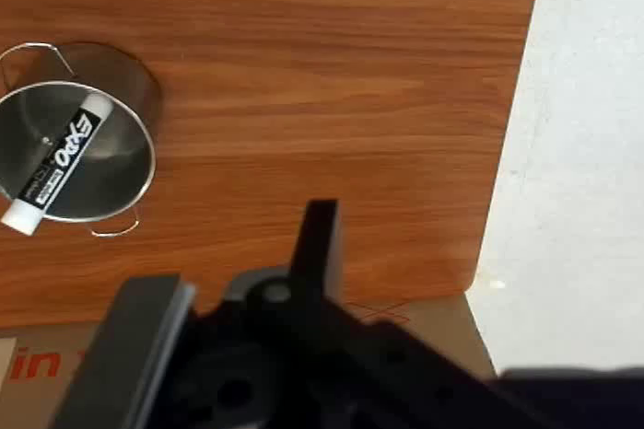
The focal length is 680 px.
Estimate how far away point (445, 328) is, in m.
0.580
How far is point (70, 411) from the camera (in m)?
0.086
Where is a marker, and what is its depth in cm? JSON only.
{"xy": [22, 217], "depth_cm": 37.7}
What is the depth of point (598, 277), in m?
1.674
